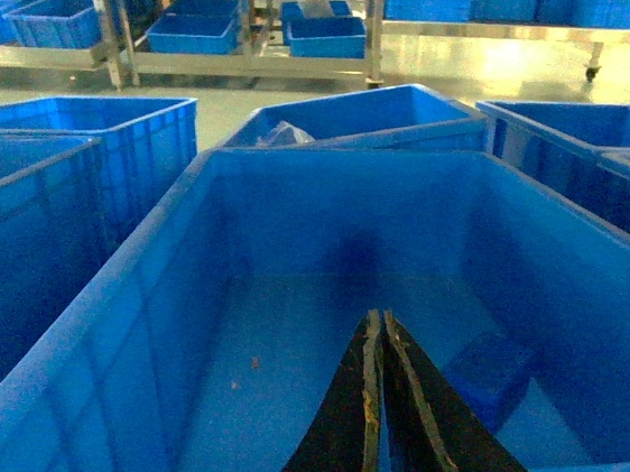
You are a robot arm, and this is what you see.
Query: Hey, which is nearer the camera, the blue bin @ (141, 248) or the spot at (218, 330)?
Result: blue bin @ (141, 248)
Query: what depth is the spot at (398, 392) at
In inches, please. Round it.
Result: 4
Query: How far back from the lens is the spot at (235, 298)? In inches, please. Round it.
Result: 20
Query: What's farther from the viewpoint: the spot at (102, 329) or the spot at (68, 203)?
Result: spot at (68, 203)
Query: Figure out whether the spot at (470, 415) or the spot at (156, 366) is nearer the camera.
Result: spot at (470, 415)
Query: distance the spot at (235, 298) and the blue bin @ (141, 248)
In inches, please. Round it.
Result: 10
